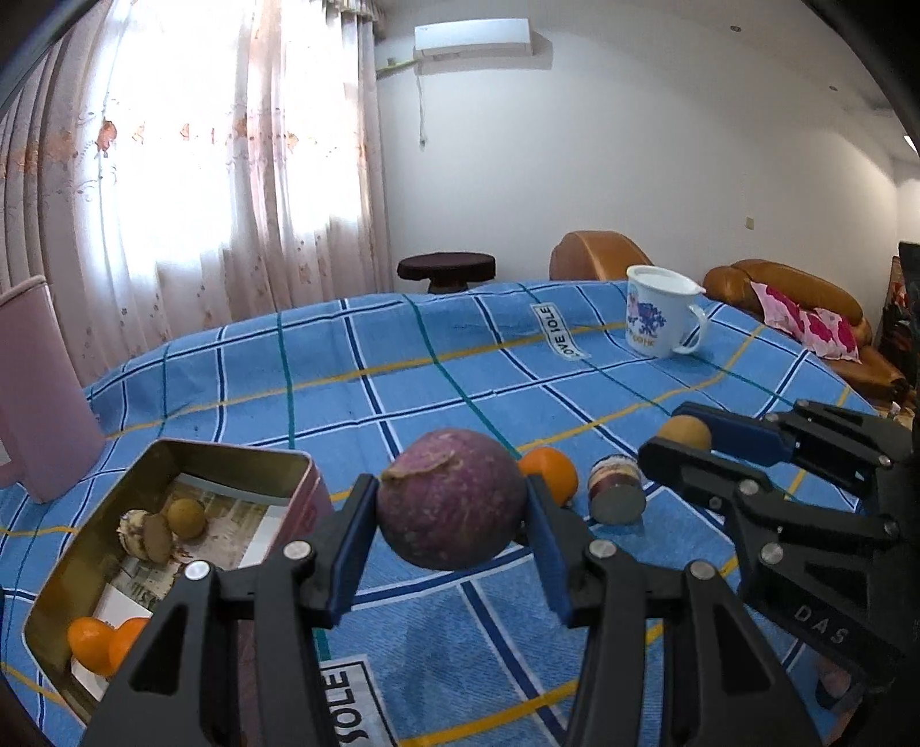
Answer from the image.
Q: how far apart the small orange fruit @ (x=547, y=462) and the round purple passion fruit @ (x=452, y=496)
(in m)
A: 0.120 meters.
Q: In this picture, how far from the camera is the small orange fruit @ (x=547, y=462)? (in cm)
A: 19.7 centimeters.
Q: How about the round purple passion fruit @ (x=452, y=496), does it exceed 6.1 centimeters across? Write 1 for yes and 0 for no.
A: 0
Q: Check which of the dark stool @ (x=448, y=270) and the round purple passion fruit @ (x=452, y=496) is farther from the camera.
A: The dark stool.
